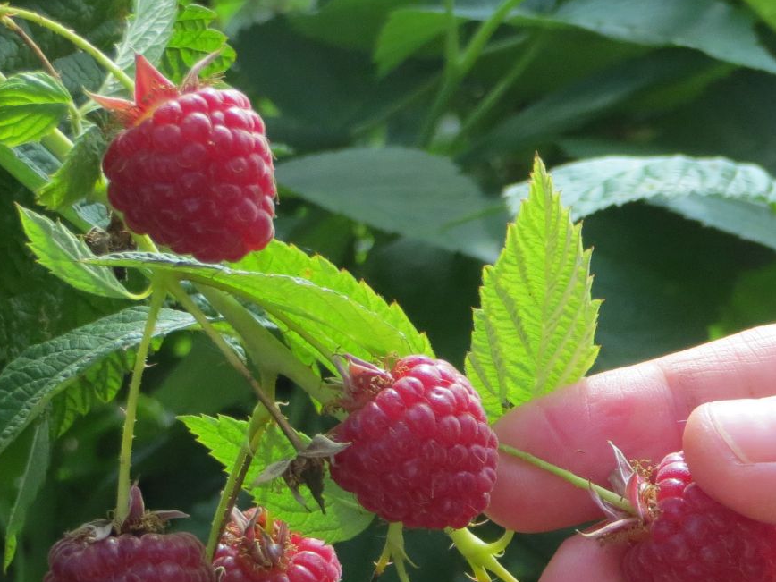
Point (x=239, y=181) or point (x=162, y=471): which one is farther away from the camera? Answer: I think point (x=162, y=471).
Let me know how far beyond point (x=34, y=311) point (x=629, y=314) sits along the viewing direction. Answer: 8.9 centimetres more distance.
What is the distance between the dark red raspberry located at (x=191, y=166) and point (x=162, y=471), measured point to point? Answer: My estimate is 16.6 centimetres.
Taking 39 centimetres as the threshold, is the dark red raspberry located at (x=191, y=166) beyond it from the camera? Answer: no
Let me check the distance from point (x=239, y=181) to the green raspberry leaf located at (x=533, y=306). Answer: The distance is about 4.2 centimetres.
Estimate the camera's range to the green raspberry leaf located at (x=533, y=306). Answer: The depth is 27.2 centimetres.
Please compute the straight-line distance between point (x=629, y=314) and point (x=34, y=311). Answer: Around 11.1 centimetres, point to point.
